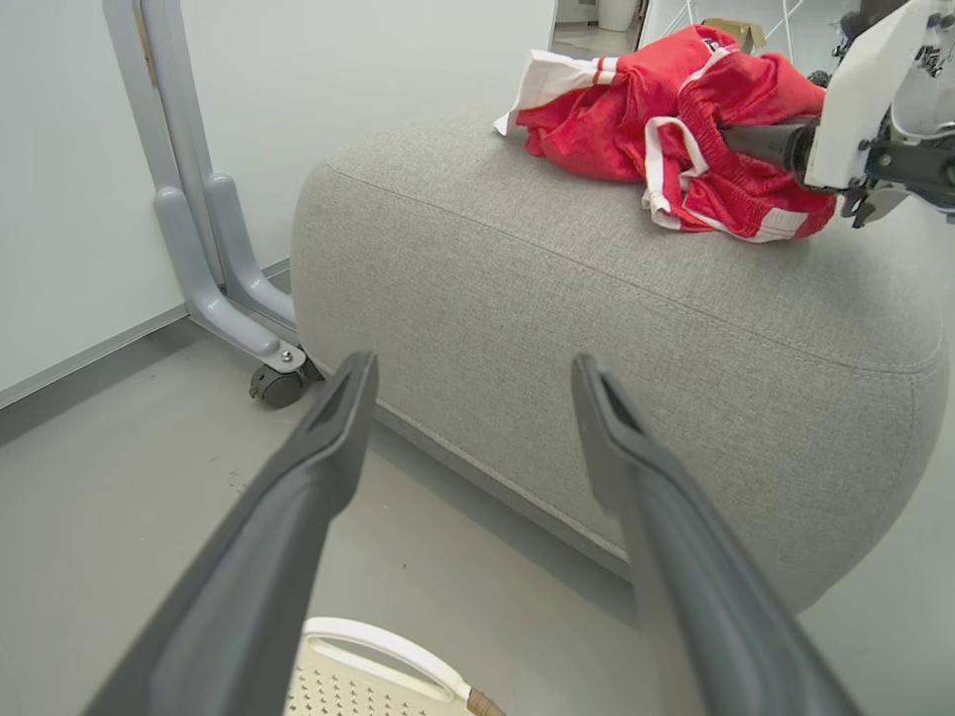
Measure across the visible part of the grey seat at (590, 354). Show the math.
True size ≈ 55.1 cm
Edges: (294, 290), (938, 429)
Apparent size = sqrt((938 - 294)^2 + (429 - 290)^2) = 659 px
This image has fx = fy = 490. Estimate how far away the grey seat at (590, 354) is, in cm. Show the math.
Depth = focal length * true size / apparent size = 490 * 55.1 / 659 = 41.0 cm
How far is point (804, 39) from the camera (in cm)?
330.0
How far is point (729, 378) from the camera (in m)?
0.312
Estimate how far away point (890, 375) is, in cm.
28.8
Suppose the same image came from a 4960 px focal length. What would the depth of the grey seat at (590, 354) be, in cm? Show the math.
Depth = focal length * true size / apparent size = 4960 * 55.1 / 659 = 414.7 cm
